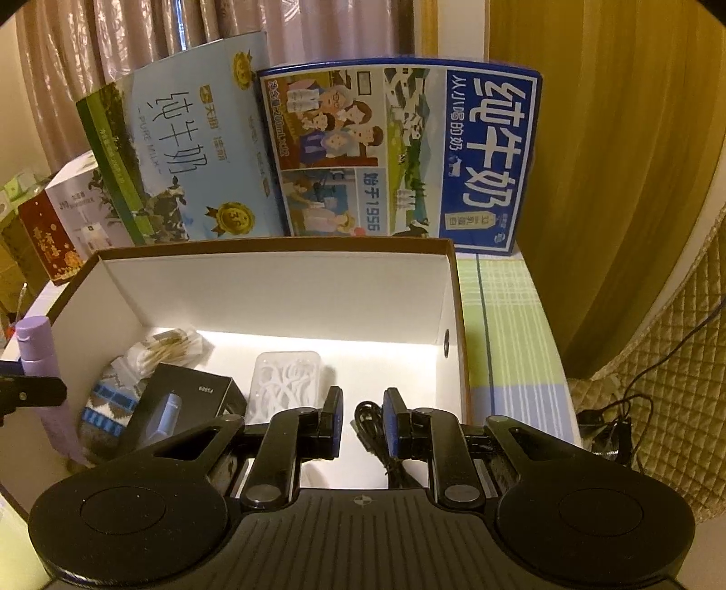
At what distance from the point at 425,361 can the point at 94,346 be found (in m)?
0.333

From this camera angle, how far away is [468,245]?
0.391 meters

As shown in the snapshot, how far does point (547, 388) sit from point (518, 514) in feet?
0.856

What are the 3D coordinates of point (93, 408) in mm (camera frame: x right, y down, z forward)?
(-258, 90, 242)

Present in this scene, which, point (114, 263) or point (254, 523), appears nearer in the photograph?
point (254, 523)

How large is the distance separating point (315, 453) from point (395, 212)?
32.7 centimetres

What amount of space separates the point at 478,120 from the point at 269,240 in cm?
22.9

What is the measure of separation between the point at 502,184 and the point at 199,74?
1.066ft

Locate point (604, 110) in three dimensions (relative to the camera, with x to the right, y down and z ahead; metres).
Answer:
(0.336, -0.283, 0.316)

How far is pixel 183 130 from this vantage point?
0.270m

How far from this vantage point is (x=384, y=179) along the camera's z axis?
346 mm

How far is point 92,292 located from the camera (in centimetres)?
26.5

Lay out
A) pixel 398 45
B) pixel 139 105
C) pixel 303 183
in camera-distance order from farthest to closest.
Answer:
1. pixel 398 45
2. pixel 303 183
3. pixel 139 105

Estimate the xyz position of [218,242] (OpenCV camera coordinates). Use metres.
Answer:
(-0.112, -0.056, 0.245)

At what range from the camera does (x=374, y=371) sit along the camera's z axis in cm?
29.4

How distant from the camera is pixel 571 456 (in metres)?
0.062

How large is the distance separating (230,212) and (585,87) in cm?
48.2

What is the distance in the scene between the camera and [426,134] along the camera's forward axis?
30.0 centimetres

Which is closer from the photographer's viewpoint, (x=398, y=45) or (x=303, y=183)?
(x=303, y=183)

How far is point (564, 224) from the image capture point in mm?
463

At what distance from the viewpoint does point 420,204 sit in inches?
14.23

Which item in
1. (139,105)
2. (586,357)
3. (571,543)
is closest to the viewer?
(571,543)

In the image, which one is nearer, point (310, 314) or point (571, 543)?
point (571, 543)
